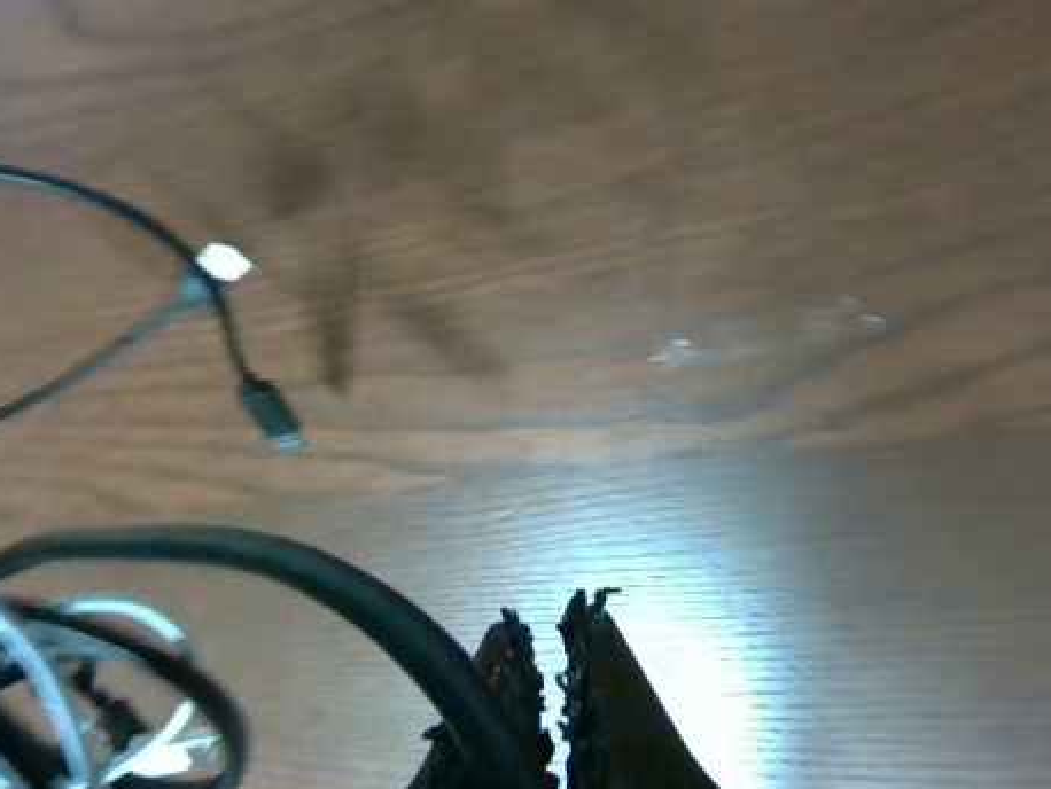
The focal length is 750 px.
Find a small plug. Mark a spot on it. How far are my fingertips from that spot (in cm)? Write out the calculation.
Where the fingertips would meet: at (528, 683), depth ≈ 9.5 cm
Small plug: at (265, 402), depth ≈ 35.3 cm
Ahead = object depth - fingertip depth = 35.3 - 9.5 = 25.8 cm
Right of the fingertips ≈ -12.5 cm
Down from the fingertips ≈ -3.8 cm
Straight-line distance = √(ahead² + right² + down²) = √(25.8² + (-12.5)² + (-3.8)²) = 28.9 cm
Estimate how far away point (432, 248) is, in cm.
31.5
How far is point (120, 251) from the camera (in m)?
0.366
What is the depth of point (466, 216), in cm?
30.8
